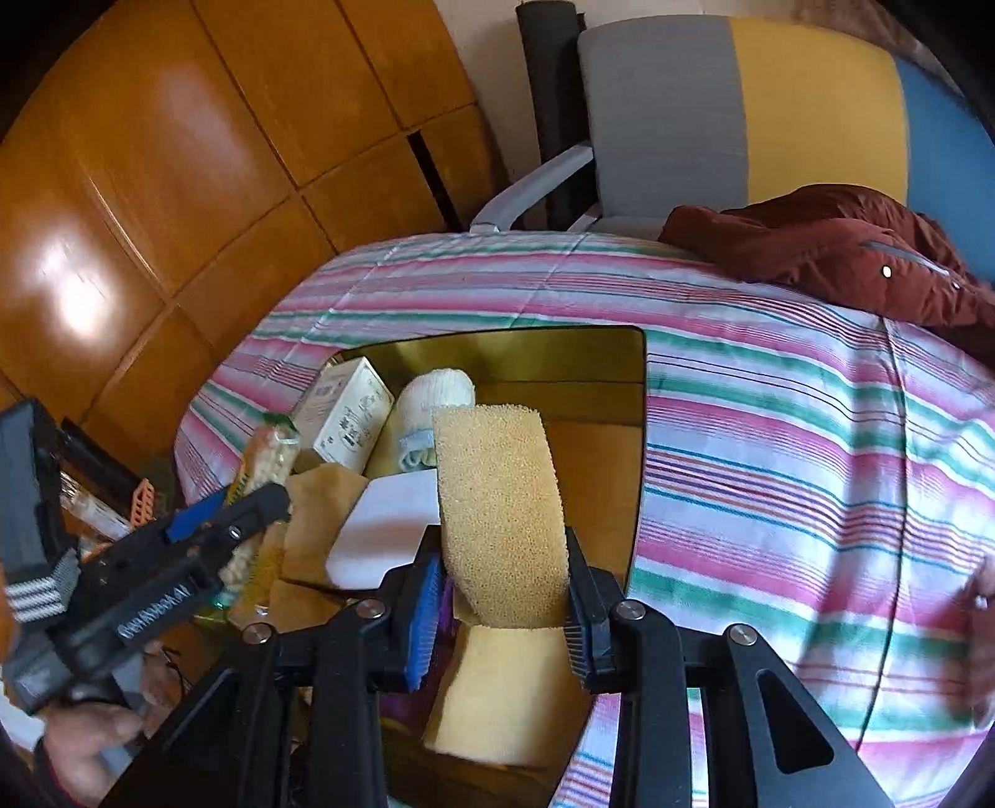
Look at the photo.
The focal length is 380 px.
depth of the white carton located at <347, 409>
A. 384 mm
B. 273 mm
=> B
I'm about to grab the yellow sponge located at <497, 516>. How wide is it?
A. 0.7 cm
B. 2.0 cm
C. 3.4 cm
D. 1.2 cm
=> C
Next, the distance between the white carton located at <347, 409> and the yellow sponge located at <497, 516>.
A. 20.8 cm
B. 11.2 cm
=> A
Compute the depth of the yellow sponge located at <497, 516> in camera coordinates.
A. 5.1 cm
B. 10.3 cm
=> B
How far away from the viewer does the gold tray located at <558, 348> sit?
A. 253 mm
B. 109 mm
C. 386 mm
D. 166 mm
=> A
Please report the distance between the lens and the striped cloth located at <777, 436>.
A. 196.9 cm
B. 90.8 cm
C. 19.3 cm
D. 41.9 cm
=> C
